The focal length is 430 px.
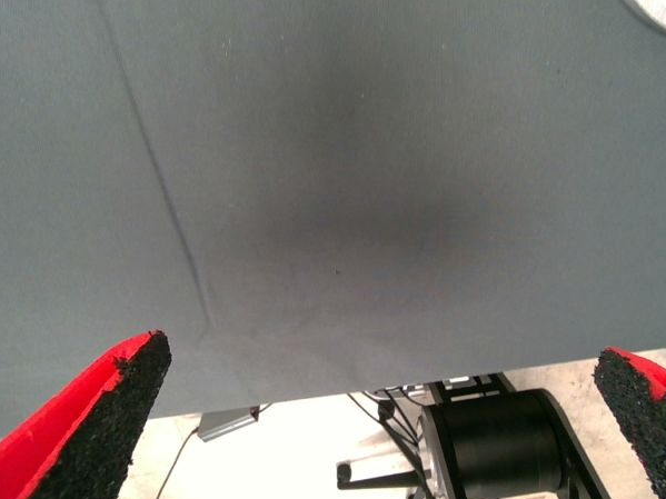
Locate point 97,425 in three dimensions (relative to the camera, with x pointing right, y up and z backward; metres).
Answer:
(-0.037, -0.028, -0.069)

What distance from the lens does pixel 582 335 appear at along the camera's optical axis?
0.804ft

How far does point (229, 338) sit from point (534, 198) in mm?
169

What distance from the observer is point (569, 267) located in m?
0.222

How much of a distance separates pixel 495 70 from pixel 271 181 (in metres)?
0.103

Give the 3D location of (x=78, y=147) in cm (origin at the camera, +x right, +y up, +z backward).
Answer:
(-10.4, 4.2, -17.8)

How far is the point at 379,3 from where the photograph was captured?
0.159 meters

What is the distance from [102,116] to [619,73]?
212 millimetres

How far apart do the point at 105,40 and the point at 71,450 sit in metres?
0.150

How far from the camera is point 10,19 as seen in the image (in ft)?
0.511

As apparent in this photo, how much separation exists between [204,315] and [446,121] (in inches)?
5.87

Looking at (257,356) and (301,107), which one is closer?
(301,107)

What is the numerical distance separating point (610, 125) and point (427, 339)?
137mm

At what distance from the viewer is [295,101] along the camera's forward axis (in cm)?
17.5

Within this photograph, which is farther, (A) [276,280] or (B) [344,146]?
(A) [276,280]

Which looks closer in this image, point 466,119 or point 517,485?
point 466,119

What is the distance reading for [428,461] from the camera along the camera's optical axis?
21.73 inches

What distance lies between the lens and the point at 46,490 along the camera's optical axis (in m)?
0.060

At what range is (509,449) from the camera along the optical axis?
0.502 m

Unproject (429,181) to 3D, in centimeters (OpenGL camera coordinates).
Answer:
(4.4, 3.1, -19.5)

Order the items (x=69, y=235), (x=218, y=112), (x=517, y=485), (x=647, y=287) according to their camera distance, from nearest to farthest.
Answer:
(x=218, y=112)
(x=69, y=235)
(x=647, y=287)
(x=517, y=485)

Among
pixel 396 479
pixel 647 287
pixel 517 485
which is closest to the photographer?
pixel 647 287

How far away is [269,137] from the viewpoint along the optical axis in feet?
0.593
